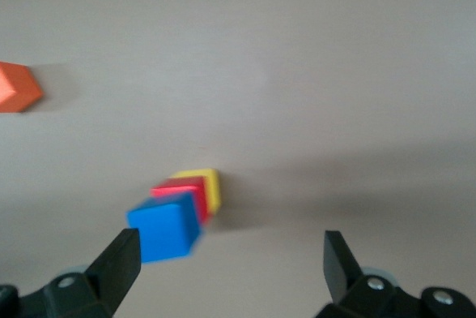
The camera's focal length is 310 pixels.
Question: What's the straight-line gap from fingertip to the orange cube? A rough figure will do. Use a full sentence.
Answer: The Euclidean distance from the gripper fingertips to the orange cube is 394 millimetres.

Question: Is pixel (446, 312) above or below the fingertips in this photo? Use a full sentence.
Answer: In the photo, pixel (446, 312) is below the fingertips.

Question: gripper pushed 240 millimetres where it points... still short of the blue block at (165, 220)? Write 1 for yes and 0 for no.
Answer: 0

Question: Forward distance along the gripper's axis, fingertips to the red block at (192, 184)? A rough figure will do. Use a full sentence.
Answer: Looking down the gripper's axis, the fingertips are behind the red block at (192, 184) by 174 millimetres.

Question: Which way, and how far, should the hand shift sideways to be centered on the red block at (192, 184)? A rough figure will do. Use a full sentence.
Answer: With respect to the gripper tips, the lateral displacement of the red block at (192, 184) is 57 millimetres left.

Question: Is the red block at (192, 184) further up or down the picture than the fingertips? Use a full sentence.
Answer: The red block at (192, 184) is further up in the picture.

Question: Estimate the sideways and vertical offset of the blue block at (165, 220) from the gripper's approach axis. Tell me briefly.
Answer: Go 68 millimetres left and 37 millimetres down.

